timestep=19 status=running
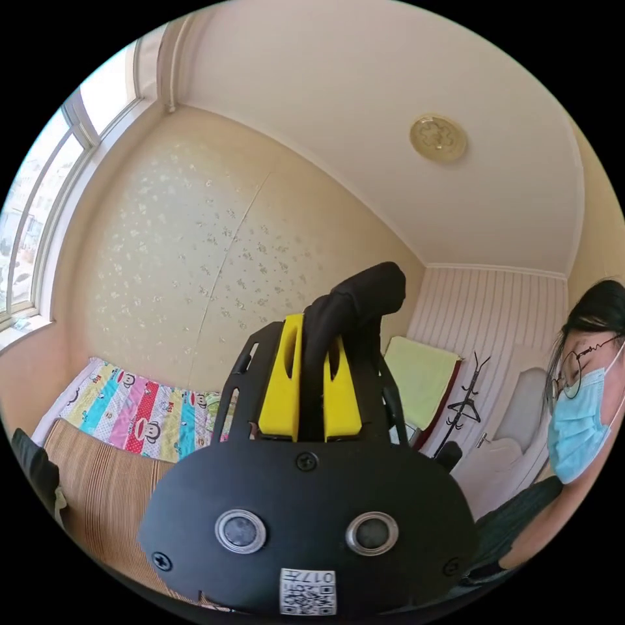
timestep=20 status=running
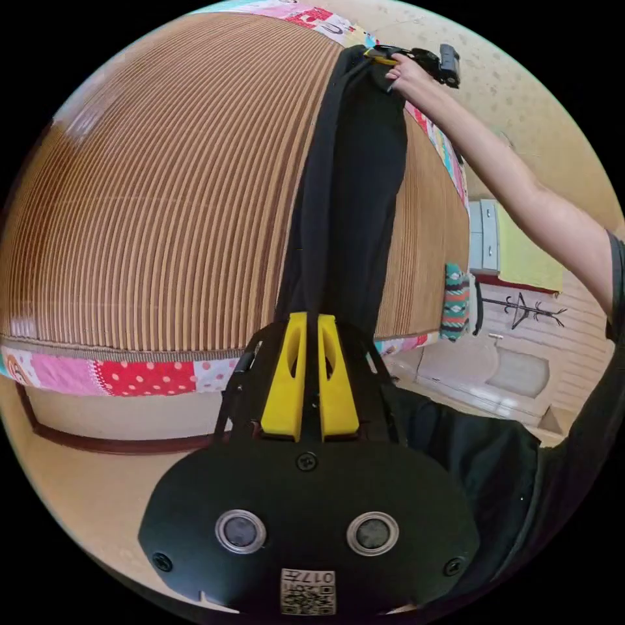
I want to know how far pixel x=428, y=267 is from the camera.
about 1.9 ft
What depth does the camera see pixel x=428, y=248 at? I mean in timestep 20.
about 1.8 ft
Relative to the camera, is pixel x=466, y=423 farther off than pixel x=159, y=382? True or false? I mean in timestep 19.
true
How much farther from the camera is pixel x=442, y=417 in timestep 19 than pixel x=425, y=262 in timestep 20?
5.2 ft
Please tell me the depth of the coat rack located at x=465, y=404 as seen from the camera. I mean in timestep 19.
about 6.4 ft
